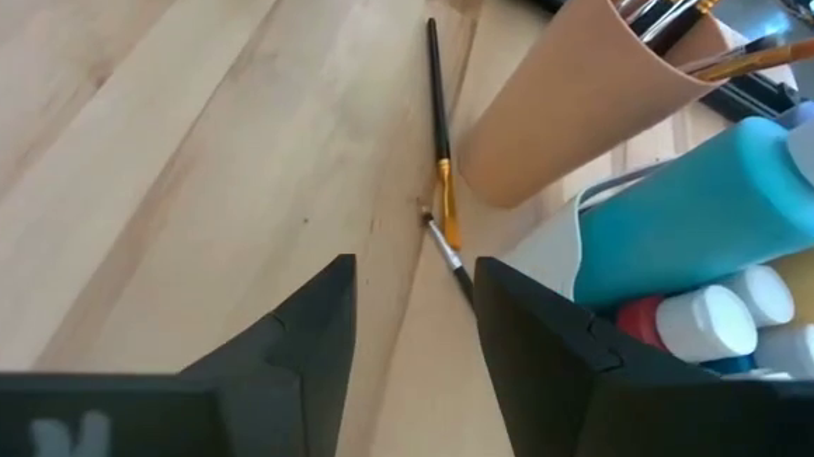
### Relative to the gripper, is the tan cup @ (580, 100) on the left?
No

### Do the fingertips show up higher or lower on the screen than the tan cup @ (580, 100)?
Lower

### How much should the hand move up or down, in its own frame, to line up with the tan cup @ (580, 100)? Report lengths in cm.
Up: 3.7 cm

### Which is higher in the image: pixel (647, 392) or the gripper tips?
The gripper tips

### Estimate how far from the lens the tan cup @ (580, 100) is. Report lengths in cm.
Roughly 21.0 cm

